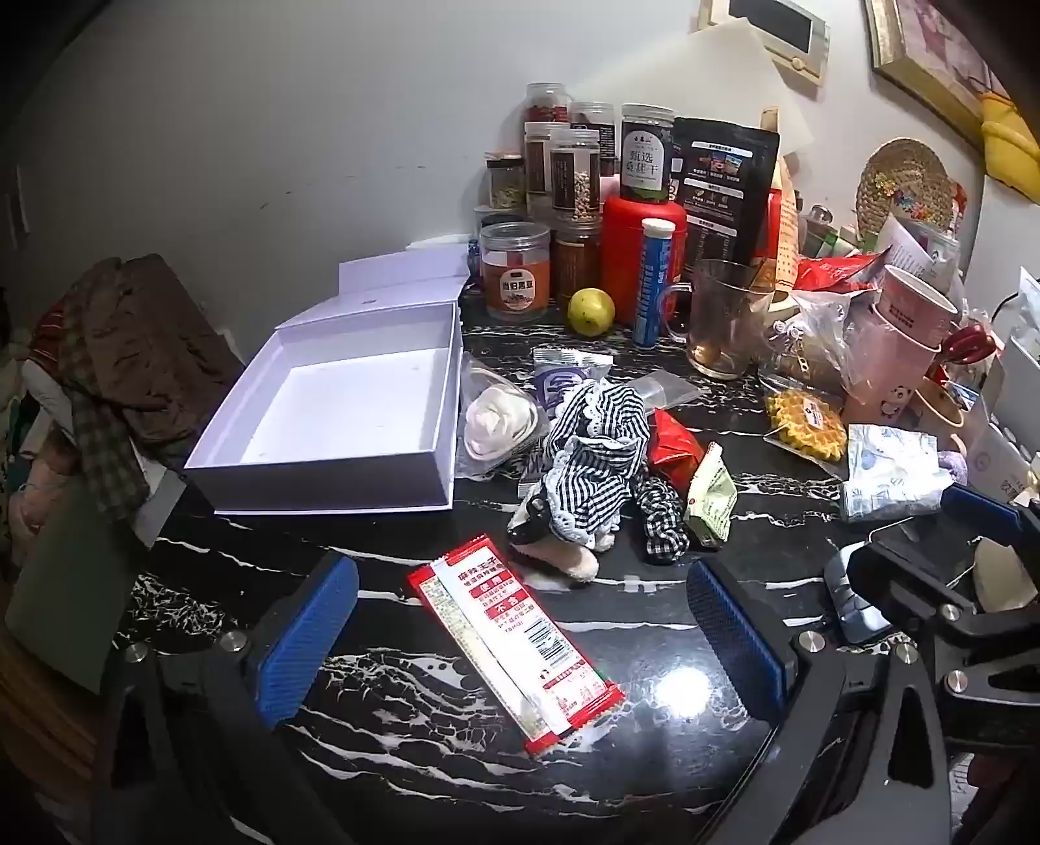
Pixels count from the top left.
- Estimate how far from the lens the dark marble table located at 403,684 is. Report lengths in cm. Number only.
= 19.1
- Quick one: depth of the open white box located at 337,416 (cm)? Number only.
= 35.9
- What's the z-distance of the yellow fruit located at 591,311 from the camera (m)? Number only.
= 0.415
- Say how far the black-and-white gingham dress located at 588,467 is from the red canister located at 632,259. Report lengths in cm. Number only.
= 29.3
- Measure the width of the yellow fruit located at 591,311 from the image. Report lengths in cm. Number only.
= 5.5
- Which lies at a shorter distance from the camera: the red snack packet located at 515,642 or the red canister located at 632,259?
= red snack packet
